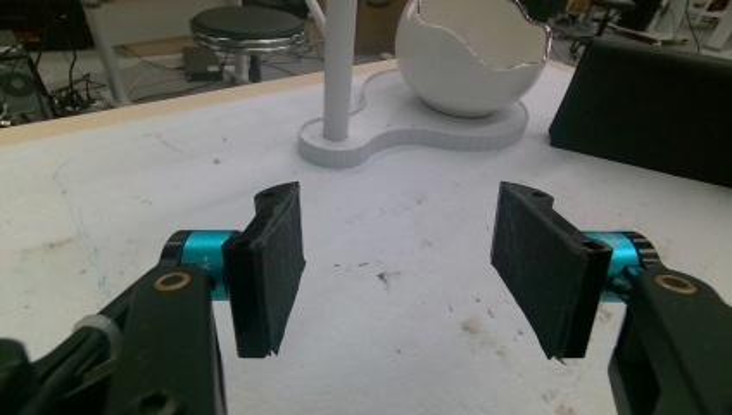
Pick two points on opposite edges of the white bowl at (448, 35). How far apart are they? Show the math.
True size: about 13.0 cm
Edge pixels: (397, 58), (546, 58)
Size in the image = 546 - 397 = 149 px
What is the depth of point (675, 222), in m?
0.276
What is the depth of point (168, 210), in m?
0.232
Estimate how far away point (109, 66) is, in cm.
145.6
